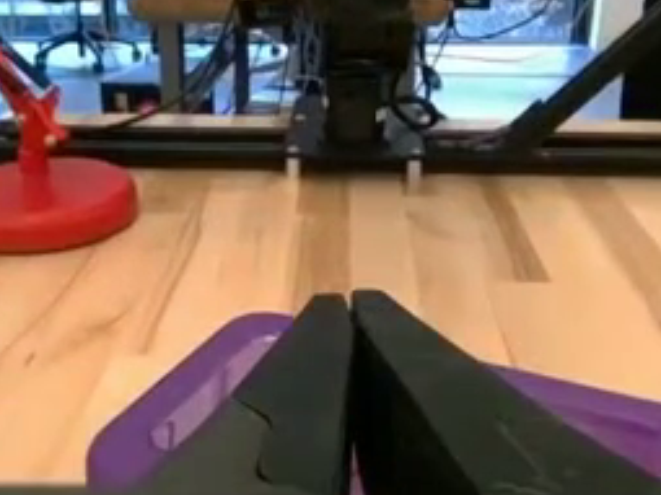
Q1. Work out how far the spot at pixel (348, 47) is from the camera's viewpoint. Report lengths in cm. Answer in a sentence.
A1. The spot at pixel (348, 47) has a depth from the camera of 71.2 cm.

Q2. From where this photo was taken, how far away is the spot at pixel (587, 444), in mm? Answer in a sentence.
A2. The range from the camera to the spot at pixel (587, 444) is 70 mm.

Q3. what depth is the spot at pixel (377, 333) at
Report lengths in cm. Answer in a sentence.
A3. The spot at pixel (377, 333) is at a depth of 9.3 cm.

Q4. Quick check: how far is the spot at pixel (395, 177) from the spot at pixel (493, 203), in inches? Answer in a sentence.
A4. Taking depth into account, the spot at pixel (395, 177) and the spot at pixel (493, 203) are 3.9 in apart.

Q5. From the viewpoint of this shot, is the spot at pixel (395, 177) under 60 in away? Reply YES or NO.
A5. YES

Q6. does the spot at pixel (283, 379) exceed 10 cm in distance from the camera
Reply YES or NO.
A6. NO

